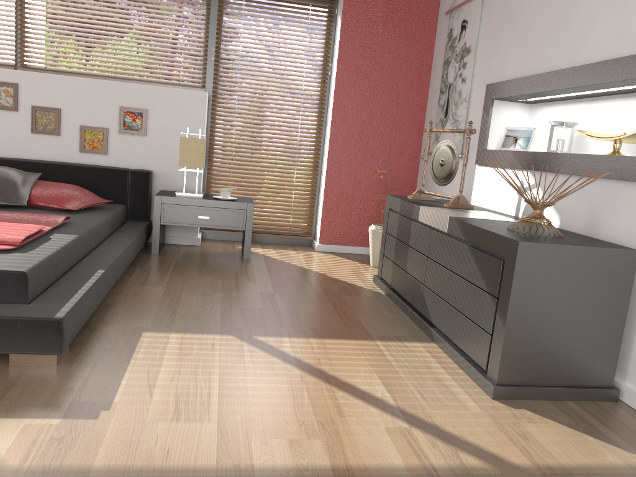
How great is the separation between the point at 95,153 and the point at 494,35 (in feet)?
9.68

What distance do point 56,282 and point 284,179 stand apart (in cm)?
259

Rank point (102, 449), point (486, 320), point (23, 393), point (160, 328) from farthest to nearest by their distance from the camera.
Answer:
point (160, 328) > point (486, 320) > point (23, 393) > point (102, 449)

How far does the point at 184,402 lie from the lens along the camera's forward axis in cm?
181

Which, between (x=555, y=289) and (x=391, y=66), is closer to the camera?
(x=555, y=289)

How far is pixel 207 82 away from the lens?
450 centimetres

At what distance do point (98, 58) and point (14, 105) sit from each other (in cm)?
73

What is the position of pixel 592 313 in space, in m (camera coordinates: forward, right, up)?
(2.11, 1.05, -0.29)

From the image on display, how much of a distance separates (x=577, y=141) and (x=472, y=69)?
1.04 metres

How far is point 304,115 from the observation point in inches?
182

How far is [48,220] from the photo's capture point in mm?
2939

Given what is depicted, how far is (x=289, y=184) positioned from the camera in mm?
4729

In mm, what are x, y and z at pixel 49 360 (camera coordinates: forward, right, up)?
(1982, -965, -439)

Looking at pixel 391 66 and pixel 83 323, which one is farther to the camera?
pixel 391 66

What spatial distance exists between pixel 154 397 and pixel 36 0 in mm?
3654

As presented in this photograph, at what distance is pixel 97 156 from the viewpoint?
13.7 ft

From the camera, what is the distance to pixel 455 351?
2.42m

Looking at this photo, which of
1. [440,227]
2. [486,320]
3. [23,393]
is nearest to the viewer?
[23,393]

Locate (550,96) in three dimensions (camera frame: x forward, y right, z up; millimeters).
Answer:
(3113, 1315, 802)

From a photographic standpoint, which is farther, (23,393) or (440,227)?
(440,227)

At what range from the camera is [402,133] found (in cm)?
462

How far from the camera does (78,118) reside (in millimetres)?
4100

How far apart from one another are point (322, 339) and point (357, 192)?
2293mm
